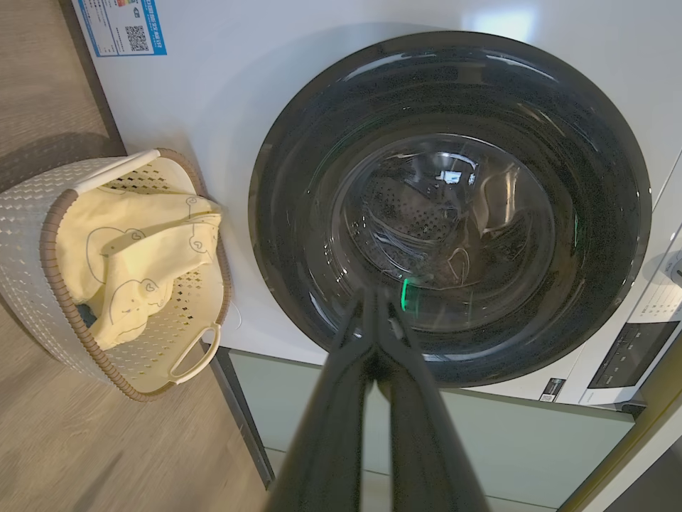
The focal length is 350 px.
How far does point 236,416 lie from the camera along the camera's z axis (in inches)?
40.45

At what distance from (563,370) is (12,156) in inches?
32.05

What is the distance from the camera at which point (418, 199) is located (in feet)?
1.498

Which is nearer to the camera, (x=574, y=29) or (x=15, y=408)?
(x=574, y=29)

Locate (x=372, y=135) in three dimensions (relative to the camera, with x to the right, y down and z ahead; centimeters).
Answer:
(3.7, -14.1, 40.4)

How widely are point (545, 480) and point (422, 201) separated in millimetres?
733

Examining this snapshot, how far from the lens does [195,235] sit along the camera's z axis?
47.3 cm

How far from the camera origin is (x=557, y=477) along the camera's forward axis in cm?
71.6

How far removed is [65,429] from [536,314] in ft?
2.308

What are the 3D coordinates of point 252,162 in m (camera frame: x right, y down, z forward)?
(-0.117, -0.124, 0.472)

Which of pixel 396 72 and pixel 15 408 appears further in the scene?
pixel 15 408

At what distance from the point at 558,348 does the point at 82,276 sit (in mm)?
593

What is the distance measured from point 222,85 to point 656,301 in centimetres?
62.8

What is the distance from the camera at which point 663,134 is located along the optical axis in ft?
1.049

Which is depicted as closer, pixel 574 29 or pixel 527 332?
pixel 574 29

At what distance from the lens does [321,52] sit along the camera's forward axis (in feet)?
1.198

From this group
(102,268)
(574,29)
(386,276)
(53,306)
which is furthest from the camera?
(386,276)

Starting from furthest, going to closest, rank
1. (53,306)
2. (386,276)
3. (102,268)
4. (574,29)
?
(386,276), (102,268), (53,306), (574,29)

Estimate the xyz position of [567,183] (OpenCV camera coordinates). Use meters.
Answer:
(0.251, -0.080, 0.358)

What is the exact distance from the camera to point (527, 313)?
1.506 feet

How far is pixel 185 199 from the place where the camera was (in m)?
0.500

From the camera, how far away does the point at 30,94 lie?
419mm

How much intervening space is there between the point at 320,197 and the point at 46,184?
0.290 m
